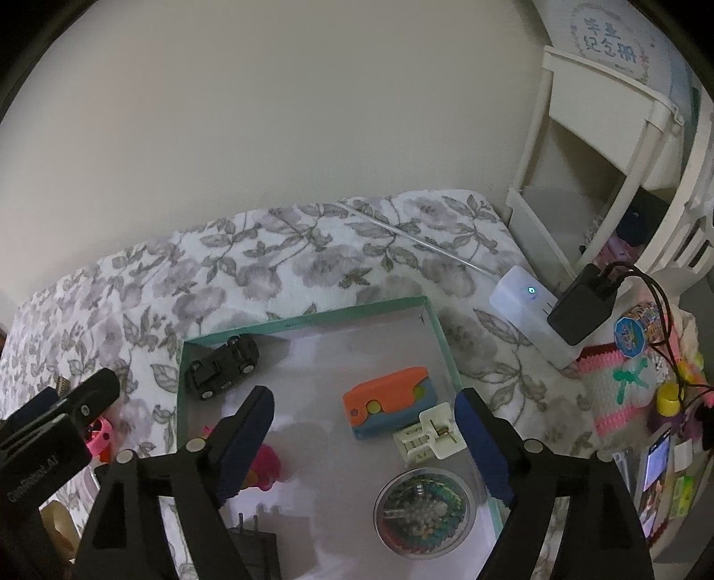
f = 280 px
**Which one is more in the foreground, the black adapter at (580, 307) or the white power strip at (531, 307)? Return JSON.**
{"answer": "black adapter"}

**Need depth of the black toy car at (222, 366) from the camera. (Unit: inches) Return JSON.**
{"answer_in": 8.1}

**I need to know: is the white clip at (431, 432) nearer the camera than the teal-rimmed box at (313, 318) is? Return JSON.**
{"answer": true}

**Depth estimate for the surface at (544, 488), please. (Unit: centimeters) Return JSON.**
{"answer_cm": 4.9}

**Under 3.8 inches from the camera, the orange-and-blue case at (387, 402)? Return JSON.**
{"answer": false}

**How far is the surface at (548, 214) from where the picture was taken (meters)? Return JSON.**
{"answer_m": 0.431}

